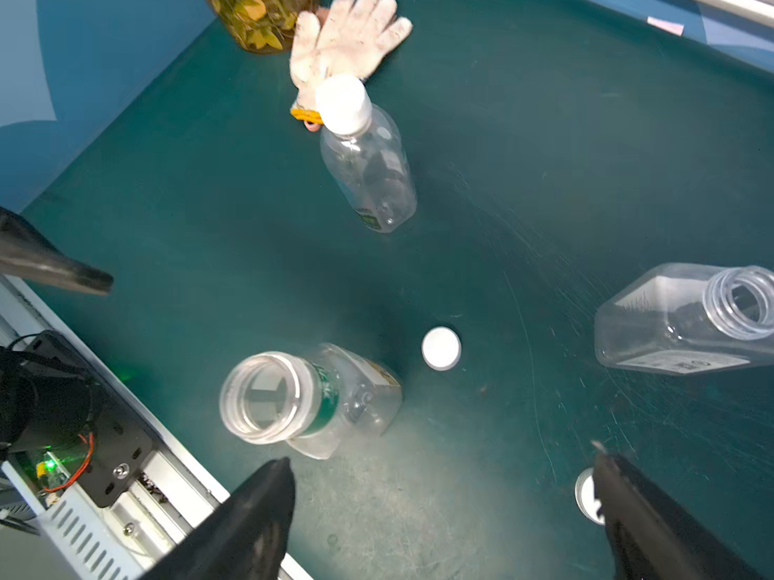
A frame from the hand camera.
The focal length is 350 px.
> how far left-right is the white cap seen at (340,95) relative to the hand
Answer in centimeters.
About 7.7 cm left.
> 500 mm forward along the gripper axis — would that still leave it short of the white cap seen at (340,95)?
nope
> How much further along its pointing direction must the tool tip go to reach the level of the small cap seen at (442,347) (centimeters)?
23.5 cm more.
